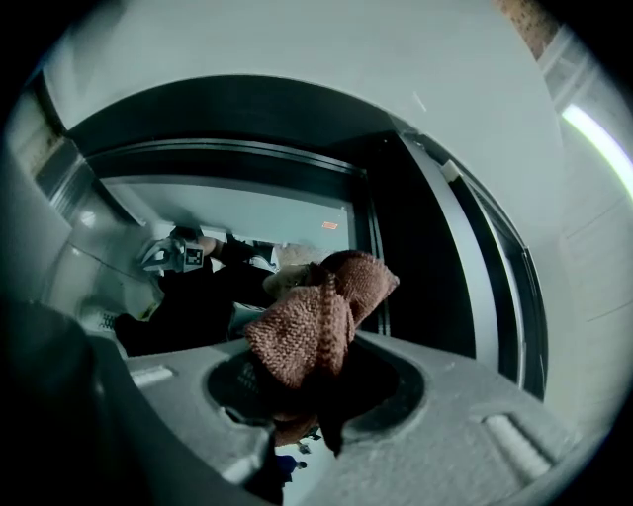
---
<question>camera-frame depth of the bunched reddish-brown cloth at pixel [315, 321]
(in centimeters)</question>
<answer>around 7.1cm</answer>
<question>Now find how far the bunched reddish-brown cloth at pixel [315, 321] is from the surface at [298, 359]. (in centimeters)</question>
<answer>around 2.3cm</answer>
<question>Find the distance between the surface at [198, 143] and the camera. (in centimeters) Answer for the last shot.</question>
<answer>around 18.4cm</answer>
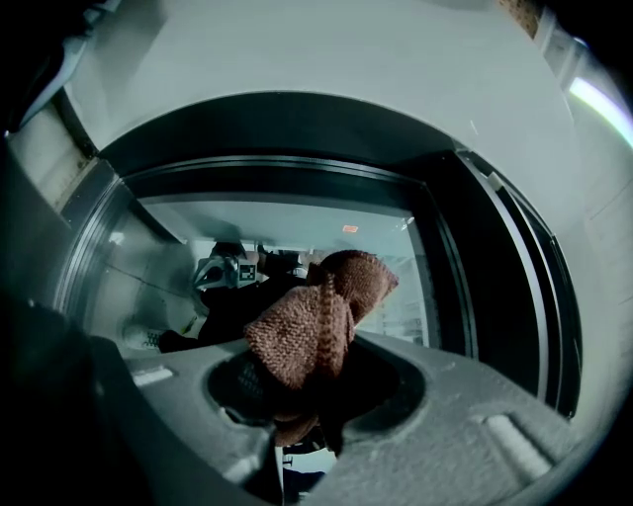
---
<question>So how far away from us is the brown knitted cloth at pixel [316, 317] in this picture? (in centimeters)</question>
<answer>around 7.1cm</answer>
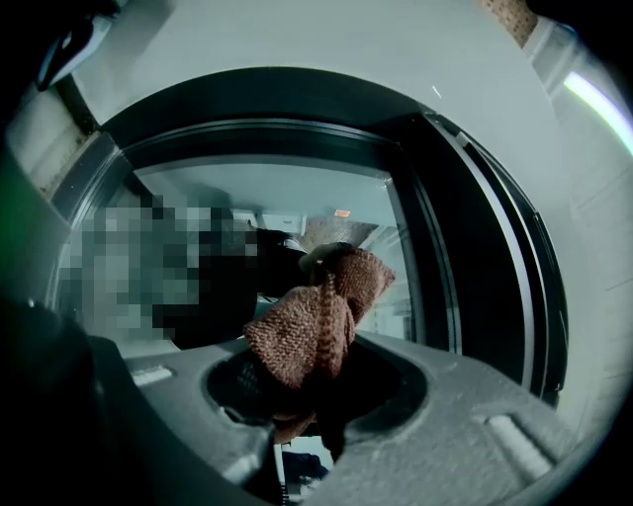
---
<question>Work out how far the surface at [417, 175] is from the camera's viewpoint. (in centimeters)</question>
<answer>around 23.3cm</answer>
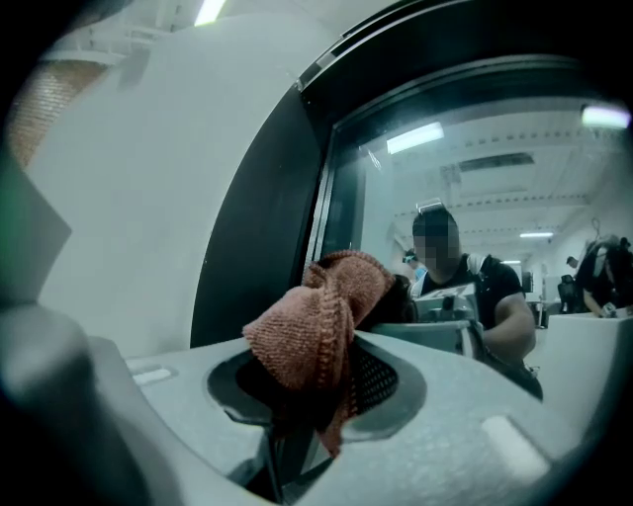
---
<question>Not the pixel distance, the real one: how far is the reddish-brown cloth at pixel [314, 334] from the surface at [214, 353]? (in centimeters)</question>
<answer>around 4.8cm</answer>
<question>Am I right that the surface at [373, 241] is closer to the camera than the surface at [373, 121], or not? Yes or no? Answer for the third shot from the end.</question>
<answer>no</answer>
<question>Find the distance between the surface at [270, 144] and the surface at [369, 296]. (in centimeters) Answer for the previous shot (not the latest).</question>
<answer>around 37.2cm</answer>
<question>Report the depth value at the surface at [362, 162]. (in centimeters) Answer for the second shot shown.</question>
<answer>around 23.5cm</answer>
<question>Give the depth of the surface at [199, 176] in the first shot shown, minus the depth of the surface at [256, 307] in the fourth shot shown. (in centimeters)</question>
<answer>11.5cm</answer>
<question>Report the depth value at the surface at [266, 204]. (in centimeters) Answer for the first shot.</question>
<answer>around 34.9cm</answer>
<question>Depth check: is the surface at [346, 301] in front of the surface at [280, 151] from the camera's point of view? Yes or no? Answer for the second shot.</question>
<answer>yes</answer>
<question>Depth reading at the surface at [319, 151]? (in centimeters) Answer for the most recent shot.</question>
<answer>around 20.3cm</answer>
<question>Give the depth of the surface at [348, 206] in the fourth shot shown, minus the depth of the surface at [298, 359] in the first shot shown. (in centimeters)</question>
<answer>17.7cm</answer>
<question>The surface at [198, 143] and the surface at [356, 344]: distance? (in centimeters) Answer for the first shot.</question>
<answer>around 35.5cm</answer>
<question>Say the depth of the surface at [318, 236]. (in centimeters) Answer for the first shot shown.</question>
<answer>around 50.2cm</answer>
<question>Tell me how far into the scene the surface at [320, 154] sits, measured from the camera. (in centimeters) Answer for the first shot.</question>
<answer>around 22.4cm</answer>
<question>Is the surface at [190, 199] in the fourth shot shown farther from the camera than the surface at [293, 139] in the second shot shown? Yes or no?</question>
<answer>no</answer>
